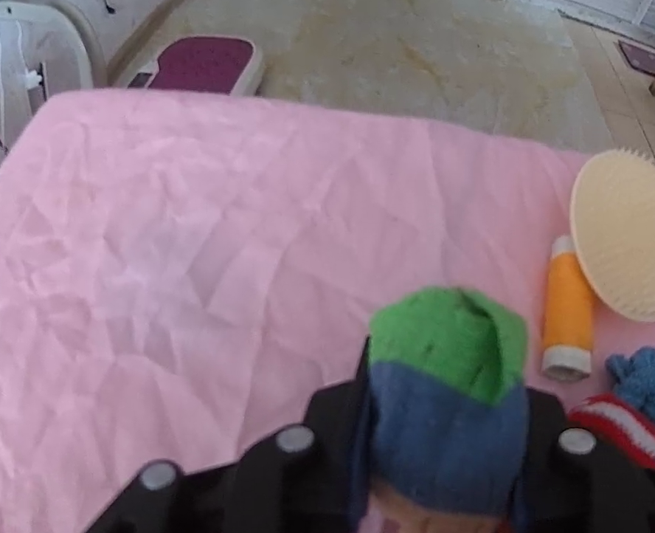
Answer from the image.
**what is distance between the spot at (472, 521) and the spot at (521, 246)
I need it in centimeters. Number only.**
12.1

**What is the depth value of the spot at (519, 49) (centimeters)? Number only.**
161.2

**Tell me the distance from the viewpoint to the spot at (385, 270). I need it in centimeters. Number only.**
16.2

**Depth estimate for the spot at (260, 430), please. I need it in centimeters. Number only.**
13.3

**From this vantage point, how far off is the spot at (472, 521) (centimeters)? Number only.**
7.8

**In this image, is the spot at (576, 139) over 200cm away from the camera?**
no

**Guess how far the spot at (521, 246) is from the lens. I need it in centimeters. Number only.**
17.1

